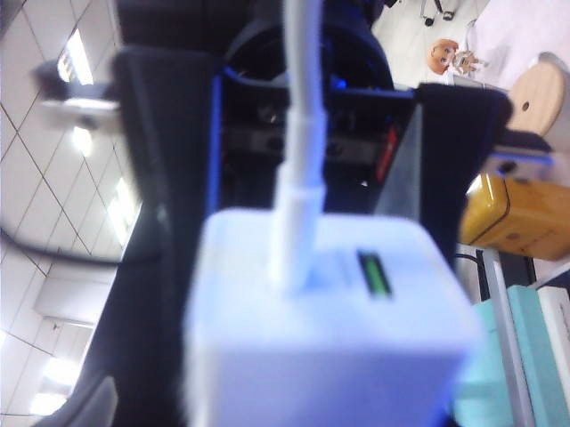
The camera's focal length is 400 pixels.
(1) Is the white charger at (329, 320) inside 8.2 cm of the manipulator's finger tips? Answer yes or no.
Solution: yes
